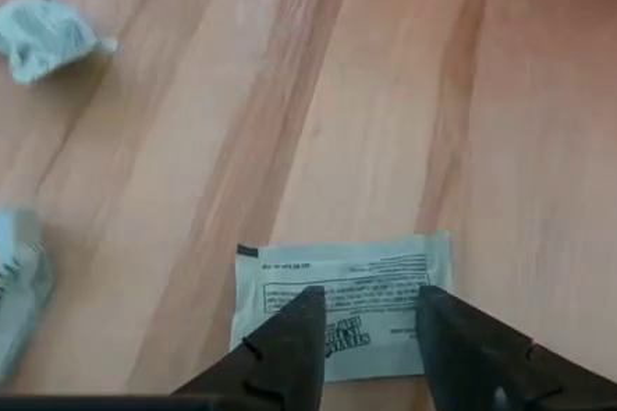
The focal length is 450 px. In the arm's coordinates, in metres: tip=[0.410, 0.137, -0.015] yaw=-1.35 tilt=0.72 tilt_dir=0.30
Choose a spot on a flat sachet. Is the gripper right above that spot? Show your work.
Flat sachet: pixel (346, 308)
Going straight down, the gripper lands at: (371, 304)
Offset right in the image ~ -0.006 m
Offset up in the image ~ -0.002 m
Image right, in the arm's axes = (cos(yaw), sin(yaw)) = (cos(-1.35), sin(-1.35)) = (0.219, -0.976)
Image up, in the arm's axes = (-sin(yaw), cos(yaw)) = (0.976, 0.219)
Move = offset right * image right + offset up * image up = -0.006 * (0.219, -0.976) + (-0.002) * (0.976, 0.219) = (-0.003, 0.005) m
Target = tip + move = (0.410, 0.137) + (-0.003, 0.005) = (0.407, 0.142) m
Length of the move = sqrt((-0.003)**2 + 0.005**2) = 0.006 m
Lined up (within 0.02 m)? 0.006 < 0.02, so yes
